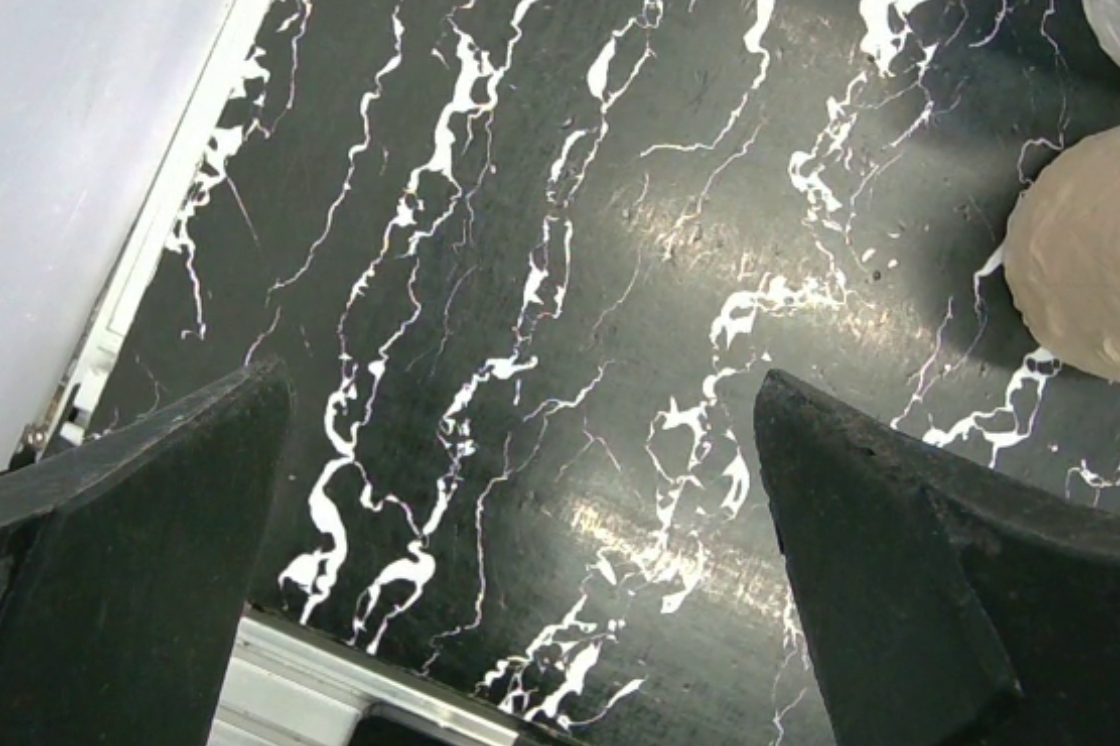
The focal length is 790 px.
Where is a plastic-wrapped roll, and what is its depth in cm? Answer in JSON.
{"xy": [1094, 253], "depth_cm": 29.8}
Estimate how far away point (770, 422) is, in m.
0.14
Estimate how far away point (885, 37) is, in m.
0.35
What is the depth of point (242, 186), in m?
0.35
